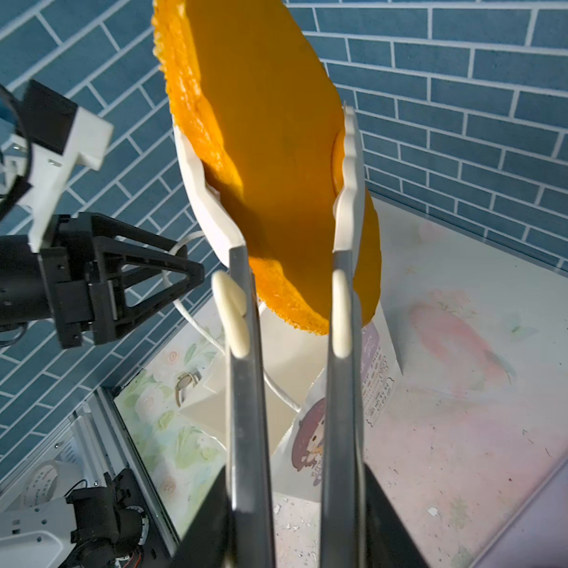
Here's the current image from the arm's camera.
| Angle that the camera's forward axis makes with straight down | 41 degrees |
